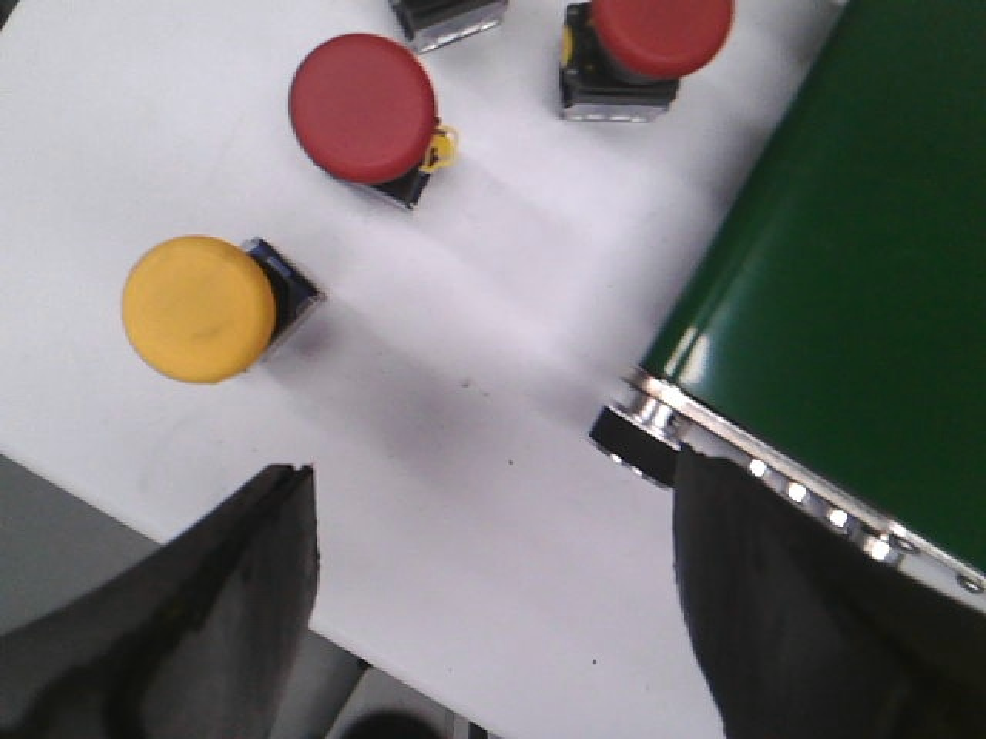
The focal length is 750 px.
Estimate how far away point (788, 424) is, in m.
0.211
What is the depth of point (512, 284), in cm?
27.6
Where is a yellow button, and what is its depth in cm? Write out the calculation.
Location: (201, 308)
Opposite edges: (198, 236), (198, 382)
Size in pixels = 382 - 236 = 146 px
Actual size ≈ 3.8 cm
Depth = focal length · actual size / size in pixels = 750 · 3.8 / 146 = 19.5 cm
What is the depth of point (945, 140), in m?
0.211
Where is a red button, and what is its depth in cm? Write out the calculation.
Location: (364, 116)
Opposite edges: (293, 85), (432, 131)
Size in pixels = √((432 - 293)² + (131 - 85)²) = 146 px
Actual size ≈ 3.7 cm
Depth = focal length · actual size / size in pixels = 750 · 3.7 / 146 = 19.0 cm
